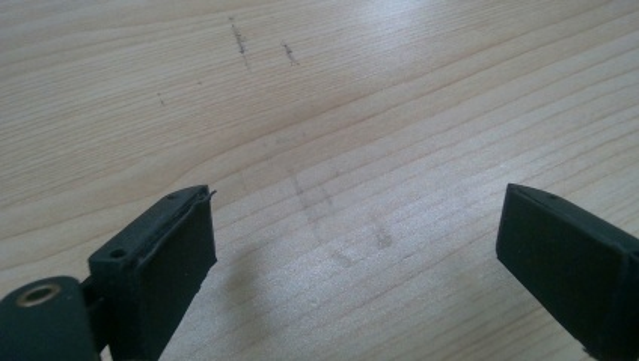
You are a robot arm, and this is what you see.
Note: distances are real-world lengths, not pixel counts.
What's the distance between pixel (x=264, y=127) and pixel (x=483, y=194)?
The Euclidean distance from pixel (x=264, y=127) to pixel (x=483, y=194) measures 3.6 in.
What's the distance between pixel (x=284, y=214) and pixel (x=525, y=125)?
The Euclidean distance from pixel (x=284, y=214) to pixel (x=525, y=125) measures 4.2 in.
What's the distance between pixel (x=238, y=109) and pixel (x=386, y=94)?
The Euclidean distance from pixel (x=238, y=109) to pixel (x=386, y=94) measures 2.6 in.
From this vantage point, how far off is pixel (x=386, y=94)?
In this image, the depth of pixel (x=386, y=94) is roughly 5.7 in.
What's the depth of pixel (x=525, y=125) in this frame?
The estimated depth of pixel (x=525, y=125) from the camera is 5.4 in.
